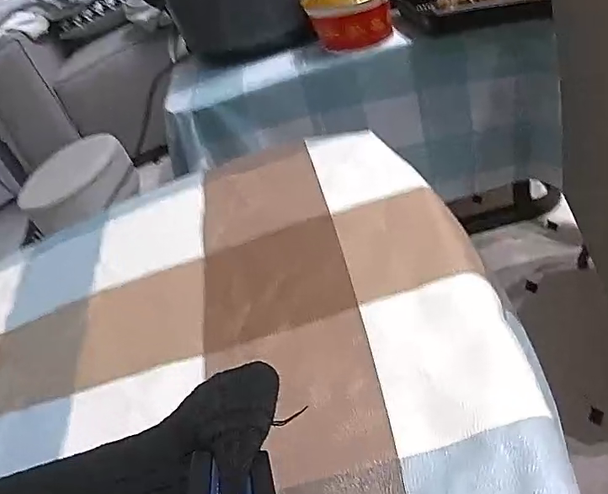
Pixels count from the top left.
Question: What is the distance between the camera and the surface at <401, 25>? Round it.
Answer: About 72 centimeters

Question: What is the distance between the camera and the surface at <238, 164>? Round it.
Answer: About 34 centimeters

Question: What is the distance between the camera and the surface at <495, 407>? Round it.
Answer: About 16 centimeters

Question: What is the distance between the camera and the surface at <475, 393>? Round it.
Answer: About 17 centimeters

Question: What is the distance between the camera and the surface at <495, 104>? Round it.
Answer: About 74 centimeters

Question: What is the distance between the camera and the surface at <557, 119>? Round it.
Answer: About 75 centimeters

